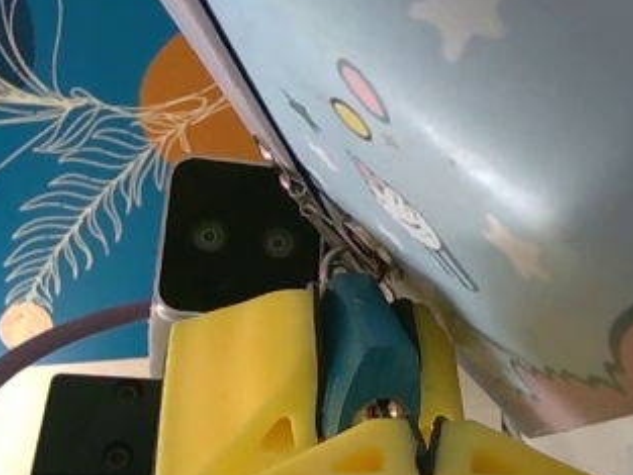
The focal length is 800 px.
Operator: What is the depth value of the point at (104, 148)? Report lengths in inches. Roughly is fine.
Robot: It's about 29 in away.
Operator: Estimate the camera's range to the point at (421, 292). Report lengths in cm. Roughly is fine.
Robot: 12 cm.
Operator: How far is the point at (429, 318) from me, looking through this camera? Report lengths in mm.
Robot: About 121 mm from the camera.
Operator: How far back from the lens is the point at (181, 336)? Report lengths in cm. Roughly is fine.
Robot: Roughly 14 cm from the viewpoint.
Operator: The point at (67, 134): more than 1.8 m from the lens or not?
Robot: no
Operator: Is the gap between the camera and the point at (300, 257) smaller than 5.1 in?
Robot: no
